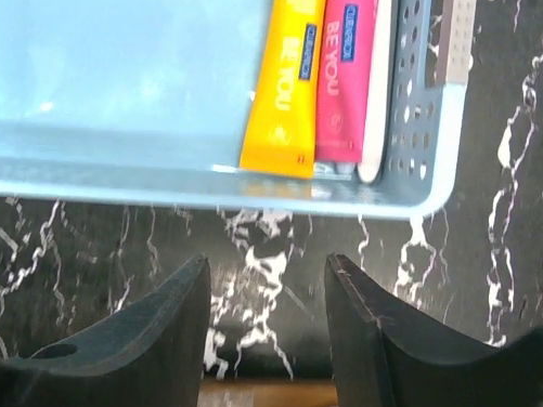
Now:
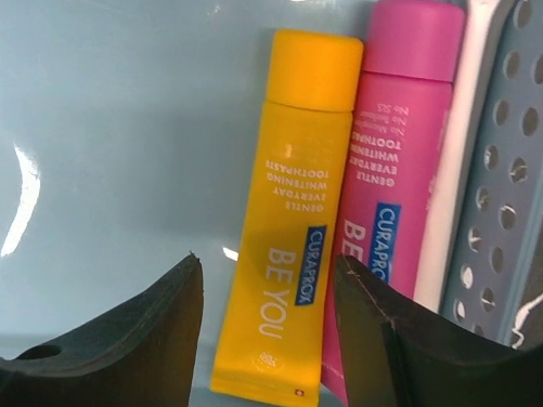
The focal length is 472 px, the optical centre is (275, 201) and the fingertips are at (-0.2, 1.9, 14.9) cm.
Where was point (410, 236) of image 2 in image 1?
[365, 28]
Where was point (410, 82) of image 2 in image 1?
out of view
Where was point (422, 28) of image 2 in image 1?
out of view
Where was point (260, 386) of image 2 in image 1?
[275, 159]
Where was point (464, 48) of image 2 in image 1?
out of view
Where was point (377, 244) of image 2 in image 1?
[346, 29]
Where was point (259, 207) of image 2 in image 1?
[278, 13]
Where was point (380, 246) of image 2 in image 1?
[348, 30]
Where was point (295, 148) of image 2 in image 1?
out of view
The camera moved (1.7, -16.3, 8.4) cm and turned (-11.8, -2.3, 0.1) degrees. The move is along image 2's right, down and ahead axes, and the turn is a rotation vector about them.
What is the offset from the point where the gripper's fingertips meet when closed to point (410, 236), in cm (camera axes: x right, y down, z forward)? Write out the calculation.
In image 1: (365, 28)
Lens distortion: small
Without the rotation = (365, 28) rotated by (11.8, 2.3, -0.1) degrees = (395, -96)
Shift in y = -96 - 236 = -332 px
Pixels from centre = -96 - 201 = -297 px
Depth = (focal length * move down - pixels from centre * move ahead) / shift = (472 * (-16.3) - (-297) * 8.4) / (-332) = (-7693.6 - (-2494.8)) / (-332) = -5198.8 / (-332) = 15.7 cm
Right of the camera = (x - centre x) * depth / focal length = (410 - 275) * 15.7 / 472 = 4.5 cm
Down from the camera = (y - centre y) * depth / focal length = (236 - 201) * 15.7 / 472 = 1.2 cm
From the fingertips = (right, down, depth) - fingertips = (4.5, 1.2, 15.7) - (-0.2, 1.9, 14.9) = (4.7, -0.7, 0.8) cm
If I closed now, would that point be between the fingertips? maybe
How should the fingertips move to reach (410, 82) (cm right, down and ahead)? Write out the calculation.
In image 1: out of view, so can't triangulate
Estimated depth: about 13.9 cm
Right of the camera = (x - centre x) * depth / focal length = (410 - 275) * 13.9 / 472 = 4.0 cm
Down from the camera = (y - centre y) * depth / focal length = (82 - 201) * 13.9 / 472 = -3.5 cm
From the fingertips = (right, down, depth) - fingertips = (4.0, -3.5, 13.9) - (-0.2, 1.9, 14.9) = (4.2, -5.4, -1.0) cm
If I closed now, would that point be between the fingertips? no
